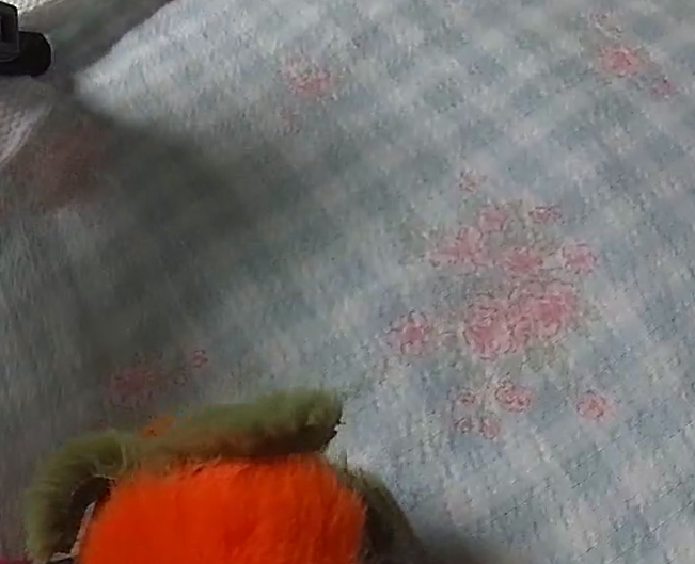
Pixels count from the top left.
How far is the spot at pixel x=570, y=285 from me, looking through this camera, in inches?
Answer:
6.0 in.
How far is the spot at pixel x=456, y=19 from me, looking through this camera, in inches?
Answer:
8.1 in.
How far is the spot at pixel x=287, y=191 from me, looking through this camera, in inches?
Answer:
7.3 in.
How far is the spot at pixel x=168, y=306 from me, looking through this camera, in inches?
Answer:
7.0 in.
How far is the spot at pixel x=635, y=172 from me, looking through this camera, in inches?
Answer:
6.4 in.
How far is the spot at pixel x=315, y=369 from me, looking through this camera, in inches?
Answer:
6.2 in.
